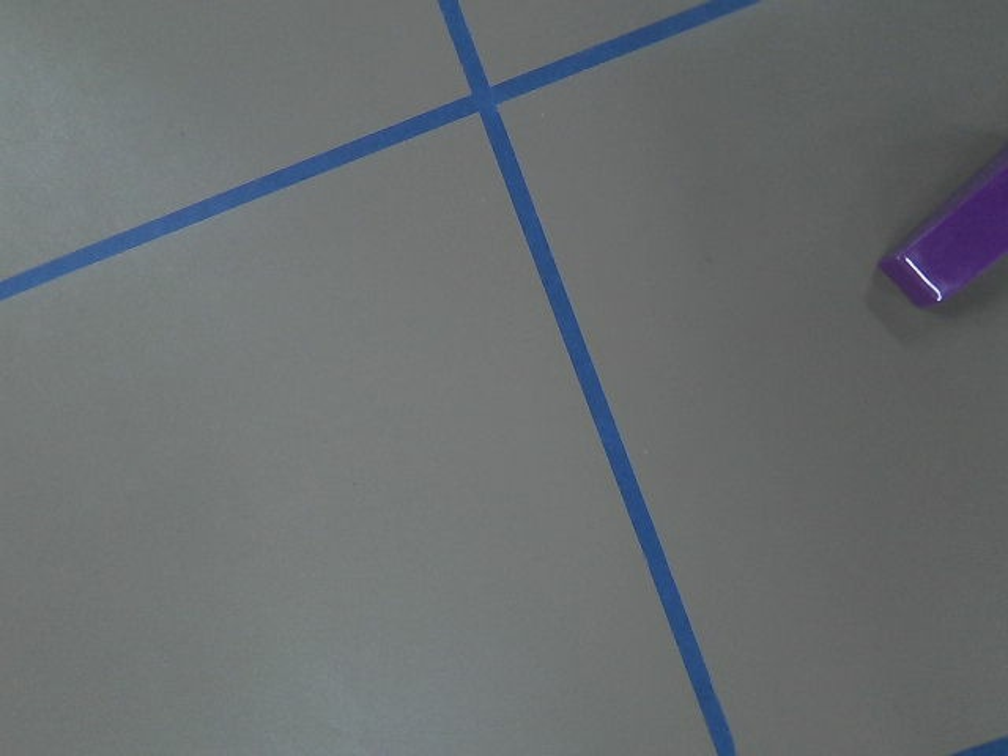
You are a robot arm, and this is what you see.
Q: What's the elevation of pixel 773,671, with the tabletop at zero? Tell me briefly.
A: It's 0.0cm up.
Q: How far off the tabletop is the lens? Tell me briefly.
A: It's 38.2cm up.
